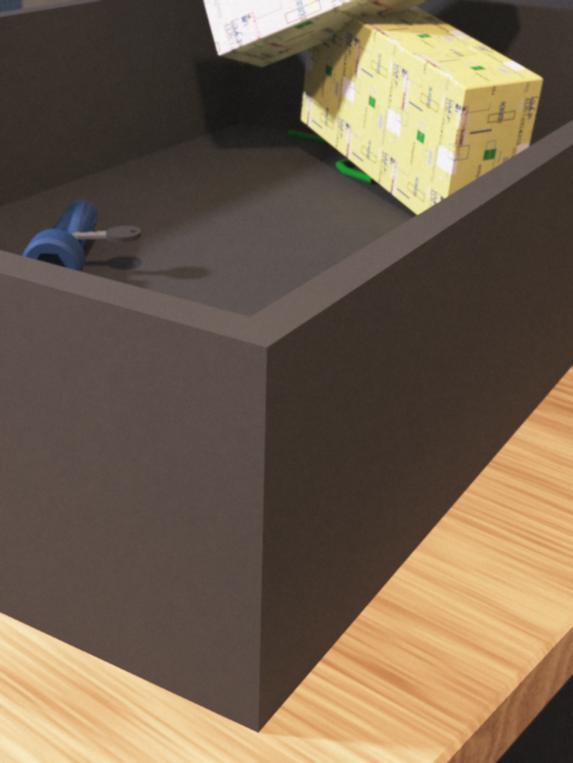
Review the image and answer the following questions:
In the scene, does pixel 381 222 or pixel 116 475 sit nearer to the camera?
pixel 116 475

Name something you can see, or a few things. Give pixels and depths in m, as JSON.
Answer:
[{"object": "key", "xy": [113, 234], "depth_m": 0.596}, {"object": "bolt", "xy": [63, 238], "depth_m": 0.575}]

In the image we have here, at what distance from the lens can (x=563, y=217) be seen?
448 millimetres

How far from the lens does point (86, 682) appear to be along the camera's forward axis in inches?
12.80

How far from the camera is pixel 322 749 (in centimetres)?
30.4

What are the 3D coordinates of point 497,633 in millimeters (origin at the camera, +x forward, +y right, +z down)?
(350, 67, 81)

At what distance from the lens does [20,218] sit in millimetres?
693

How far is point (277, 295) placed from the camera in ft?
1.939

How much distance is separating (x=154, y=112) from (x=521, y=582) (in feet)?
1.833

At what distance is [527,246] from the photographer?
41.5 cm

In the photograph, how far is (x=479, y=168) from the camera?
2.204 ft

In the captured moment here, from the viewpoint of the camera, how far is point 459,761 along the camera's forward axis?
0.312m

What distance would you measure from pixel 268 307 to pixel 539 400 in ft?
0.809

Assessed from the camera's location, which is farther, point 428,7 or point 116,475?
point 428,7

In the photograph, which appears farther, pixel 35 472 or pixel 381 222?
pixel 381 222

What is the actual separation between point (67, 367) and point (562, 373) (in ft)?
0.956

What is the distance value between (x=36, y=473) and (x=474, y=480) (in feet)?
0.614

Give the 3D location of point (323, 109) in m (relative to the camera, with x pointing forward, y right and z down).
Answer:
(0.788, 0.027, -0.195)
